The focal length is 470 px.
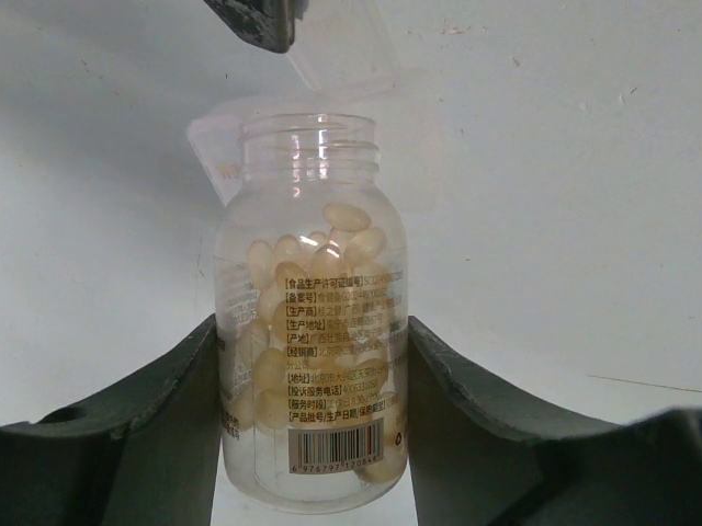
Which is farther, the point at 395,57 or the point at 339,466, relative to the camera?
the point at 395,57

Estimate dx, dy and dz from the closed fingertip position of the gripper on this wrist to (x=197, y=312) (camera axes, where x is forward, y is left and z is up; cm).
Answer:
(18.2, 9.9, -1.6)

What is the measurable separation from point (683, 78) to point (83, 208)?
1.196 feet

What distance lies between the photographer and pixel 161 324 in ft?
1.148

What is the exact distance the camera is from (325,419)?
4.19 inches

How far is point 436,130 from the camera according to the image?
22.6 centimetres

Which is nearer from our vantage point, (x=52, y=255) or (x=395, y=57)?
(x=395, y=57)

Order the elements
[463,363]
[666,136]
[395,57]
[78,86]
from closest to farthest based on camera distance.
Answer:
[463,363] → [666,136] → [395,57] → [78,86]

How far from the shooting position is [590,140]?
0.203 meters

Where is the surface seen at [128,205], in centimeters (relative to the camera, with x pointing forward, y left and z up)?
(32.3, 15.6, 4.0)

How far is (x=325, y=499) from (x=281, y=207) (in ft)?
0.223

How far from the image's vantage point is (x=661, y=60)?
0.185m

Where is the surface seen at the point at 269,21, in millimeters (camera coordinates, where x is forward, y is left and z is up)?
(104, 18, 54)

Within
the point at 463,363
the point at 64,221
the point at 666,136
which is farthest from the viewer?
the point at 64,221

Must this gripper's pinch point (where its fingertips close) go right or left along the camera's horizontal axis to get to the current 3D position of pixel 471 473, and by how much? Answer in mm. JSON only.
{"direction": "right", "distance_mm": 29}

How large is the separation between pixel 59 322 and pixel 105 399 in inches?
15.48

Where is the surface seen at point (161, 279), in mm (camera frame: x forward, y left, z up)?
(334, 137, -12)

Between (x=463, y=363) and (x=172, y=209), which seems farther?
(x=172, y=209)

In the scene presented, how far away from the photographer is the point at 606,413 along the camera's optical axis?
0.784ft

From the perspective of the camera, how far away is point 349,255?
0.106m

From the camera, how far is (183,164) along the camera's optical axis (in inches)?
11.48

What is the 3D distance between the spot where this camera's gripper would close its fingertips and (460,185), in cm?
11.6

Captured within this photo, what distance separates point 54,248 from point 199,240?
158 millimetres

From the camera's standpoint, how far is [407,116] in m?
0.228

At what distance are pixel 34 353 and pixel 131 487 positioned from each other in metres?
0.470

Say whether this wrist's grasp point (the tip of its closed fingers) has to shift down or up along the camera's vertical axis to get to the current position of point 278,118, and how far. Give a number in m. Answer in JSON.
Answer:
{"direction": "up", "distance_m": 0.053}
